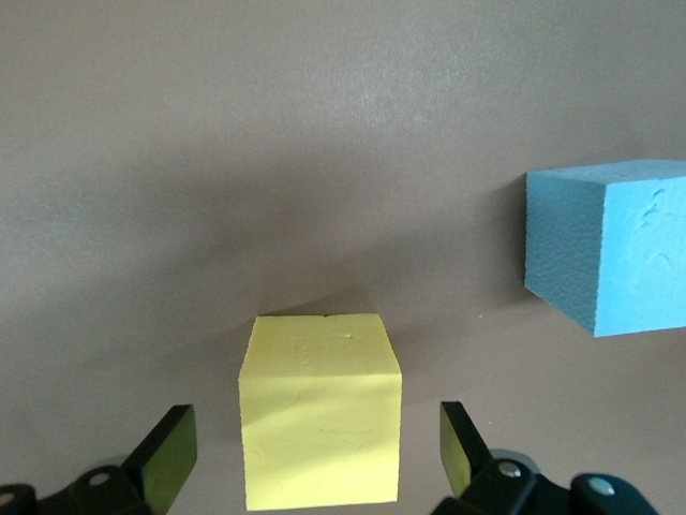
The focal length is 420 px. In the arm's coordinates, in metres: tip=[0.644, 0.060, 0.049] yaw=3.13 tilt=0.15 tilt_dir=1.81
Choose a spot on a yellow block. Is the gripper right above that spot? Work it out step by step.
Yellow block: pixel (319, 381)
Spot straight below the gripper: (318, 410)
Error right in the picture ≈ 0.001 m
Error up in the picture ≈ 0.017 m
Picture right, in the arm's axes = (cos(yaw), sin(yaw)) = (cos(3.13), sin(3.13)) = (-1.000, 0.012)
Picture up, in the arm's axes = (-sin(yaw), cos(yaw)) = (-0.012, -1.000)
Move = error right * picture right + error up * picture up = 0.001 * (-1.000, 0.012) + 0.017 * (-0.012, -1.000) = (-0.001, -0.017) m
Target = tip + move = (0.644, 0.060) + (-0.001, -0.017) = (0.643, 0.043) m
Length of the move = sqrt((-0.001)^2 + (-0.017)^2) = 0.017 m
Lined up (within 0.02 m)? 0.017 < 0.02, so yes
